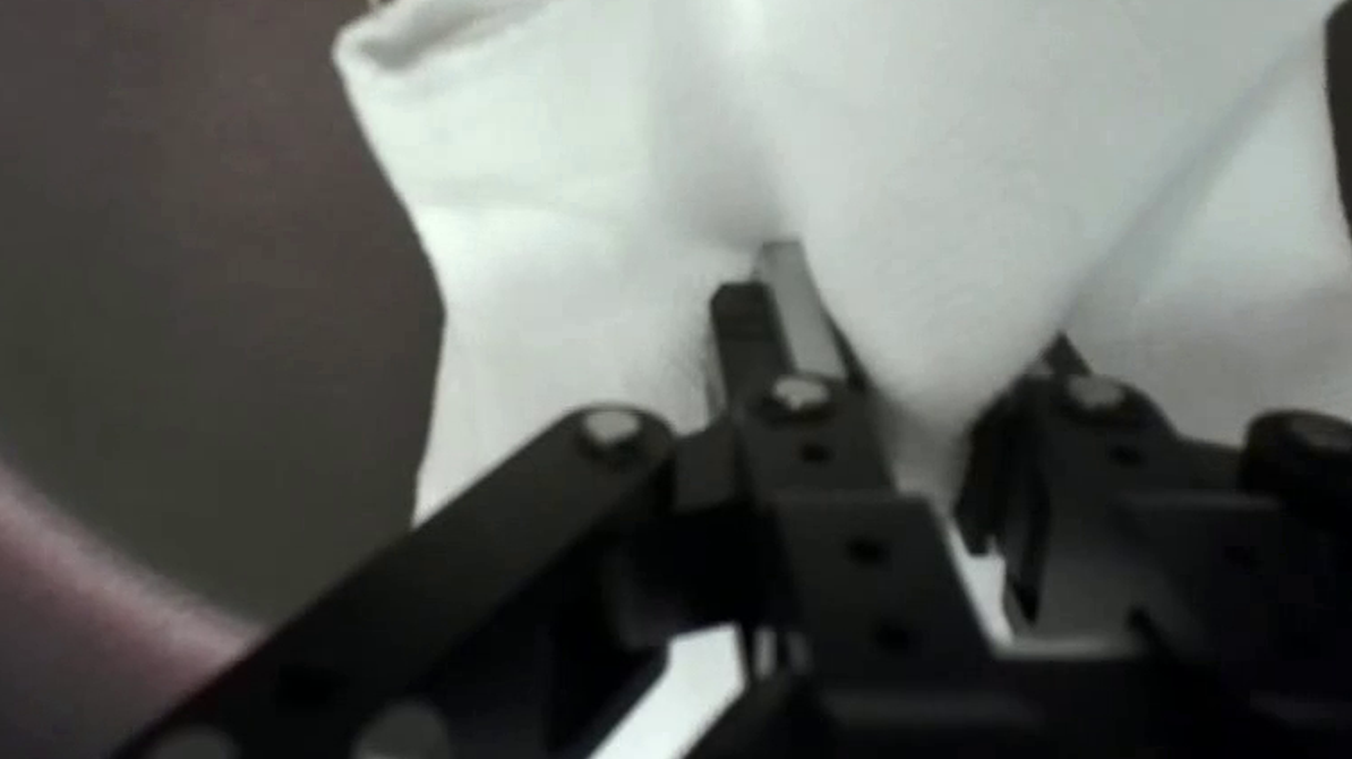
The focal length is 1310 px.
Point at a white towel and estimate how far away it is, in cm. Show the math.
Pixel: (901, 29)
Endpoints: (371, 143), (1321, 23)
Span in pixels = √((1321 − 371)² + (143 − 23)²) = 958 px
True span ≈ 11.0 cm
Depth = focal length × true span ÷ span in pixels = 1310 × 11.0 ÷ 958 = 15.0 cm
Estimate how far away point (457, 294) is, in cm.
16.5
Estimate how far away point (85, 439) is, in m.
0.192
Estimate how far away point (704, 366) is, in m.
0.156
